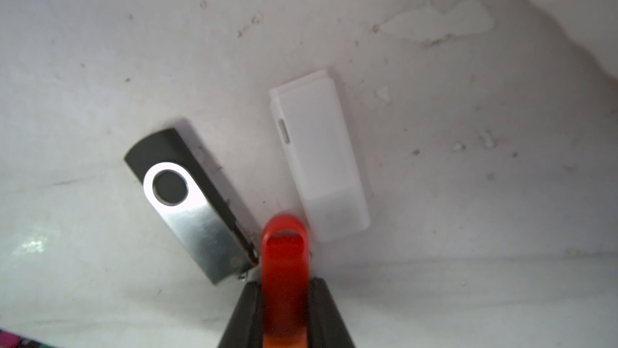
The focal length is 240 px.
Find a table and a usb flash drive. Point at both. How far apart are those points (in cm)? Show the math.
Table: pixel (428, 169), depth: about 8.5 cm
Usb flash drive: pixel (283, 261), depth: about 8.4 cm
Difference across the image: about 5.9 cm
Depth difference = 8.5 - 8.4 = 0.1 cm
Total distance = sqrt(difference across the image^2 + depth difference^2) = sqrt(5.9^2 + 0.1^2) = 5.9 cm
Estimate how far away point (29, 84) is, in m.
0.08
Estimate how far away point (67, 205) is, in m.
0.09
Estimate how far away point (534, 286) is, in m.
0.10
